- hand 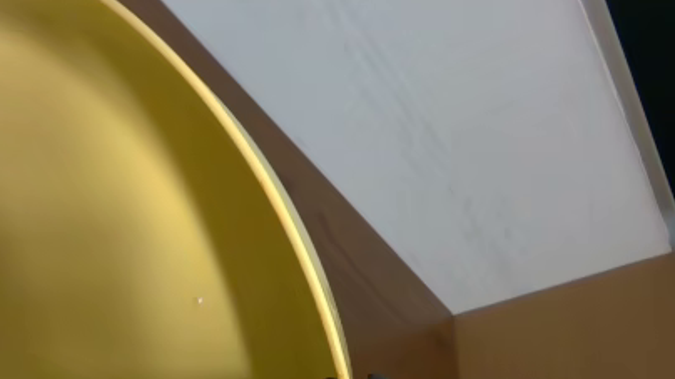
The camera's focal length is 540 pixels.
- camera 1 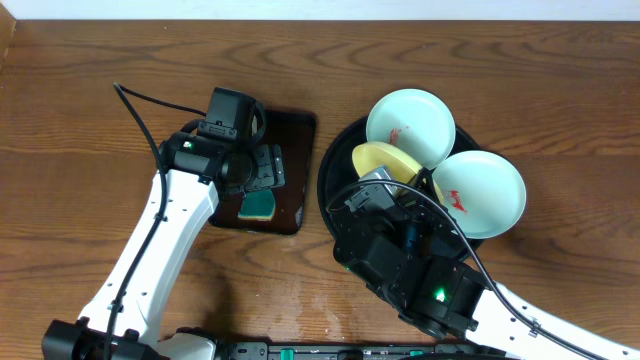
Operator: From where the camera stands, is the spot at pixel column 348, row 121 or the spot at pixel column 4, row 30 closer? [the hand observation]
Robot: From the camera's viewpoint, the closer of the spot at pixel column 348, row 121 and the spot at pixel column 4, row 30 is the spot at pixel column 4, row 30.
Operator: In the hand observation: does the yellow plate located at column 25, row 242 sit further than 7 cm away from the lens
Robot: yes
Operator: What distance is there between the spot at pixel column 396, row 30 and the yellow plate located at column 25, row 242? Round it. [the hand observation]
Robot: As the crow flies, the spot at pixel column 396, row 30 to the yellow plate located at column 25, row 242 is 50 cm.
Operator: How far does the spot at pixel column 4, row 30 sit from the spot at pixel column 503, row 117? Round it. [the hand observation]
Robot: The distance from the spot at pixel column 503, row 117 to the spot at pixel column 4, row 30 is 61 cm.
